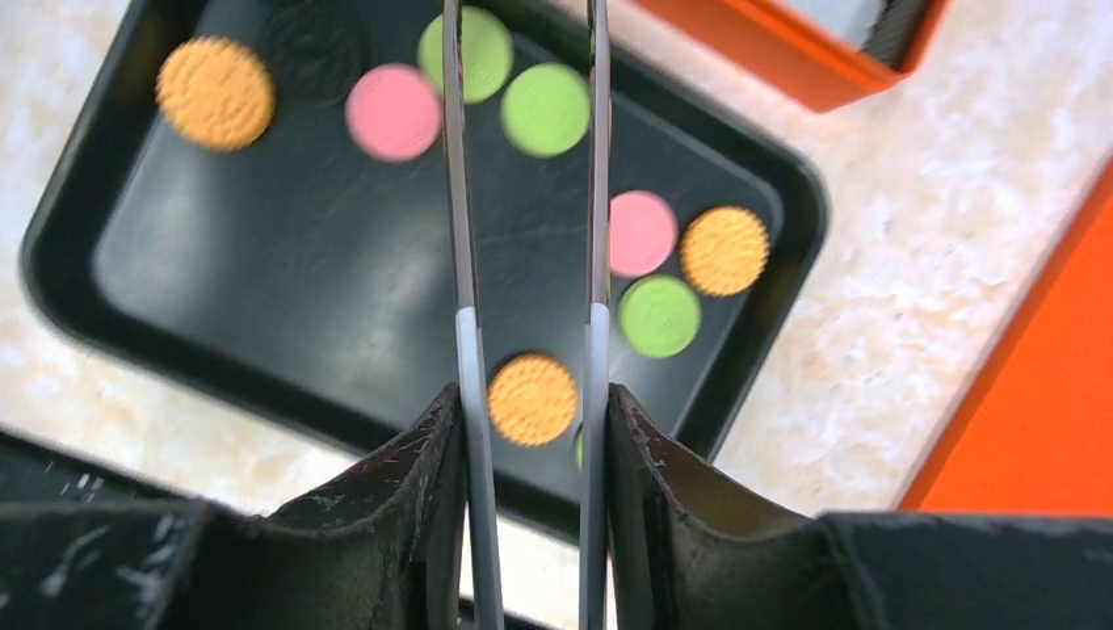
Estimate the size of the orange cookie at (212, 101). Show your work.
Real size ≈ 4.9 cm
Edges: (196, 142), (236, 43)
Apparent size = sqrt((236 - 196)^2 + (142 - 43)^2) = 107 px
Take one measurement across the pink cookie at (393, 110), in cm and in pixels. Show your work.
Real size ≈ 4.6 cm
Edges: (393, 64), (393, 160)
Apparent size = 160 - 64 = 96 px
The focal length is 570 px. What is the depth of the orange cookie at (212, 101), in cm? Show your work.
Depth = focal length * real size / apparent size = 570 * 4.9 / 107 = 26.1 cm
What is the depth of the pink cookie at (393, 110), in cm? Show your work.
Depth = focal length * real size / apparent size = 570 * 4.6 / 96 = 27.3 cm
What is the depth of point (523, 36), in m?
0.288
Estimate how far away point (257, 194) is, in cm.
27.9
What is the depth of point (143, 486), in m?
0.286
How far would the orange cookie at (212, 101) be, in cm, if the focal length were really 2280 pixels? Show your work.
Depth = focal length * real size / apparent size = 2280 * 4.9 / 107 = 104.4 cm
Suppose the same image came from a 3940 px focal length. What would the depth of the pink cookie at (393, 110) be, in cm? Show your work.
Depth = focal length * real size / apparent size = 3940 * 4.6 / 96 = 188.8 cm
